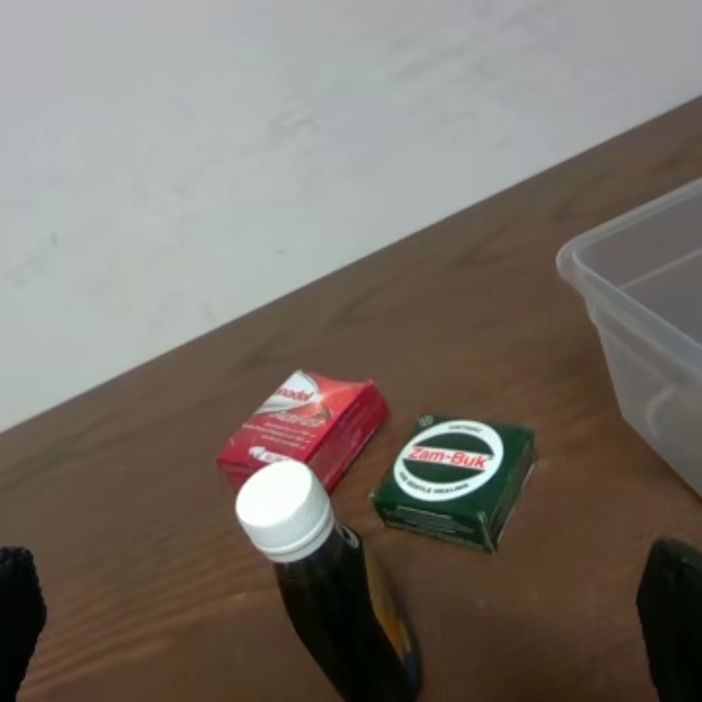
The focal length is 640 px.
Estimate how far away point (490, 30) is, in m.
0.566
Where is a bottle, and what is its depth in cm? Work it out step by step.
Location: (344, 611)
Edge pixels: (287, 609), (375, 565)
Apparent span = sqrt((375 - 287)**2 + (609 - 565)**2) = 98 px
True span ~ 3.6 cm
Depth = focal length * true span / apparent span = 640 * 3.6 / 98 = 23.5 cm
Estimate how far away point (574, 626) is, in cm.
25.4
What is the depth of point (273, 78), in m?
0.557
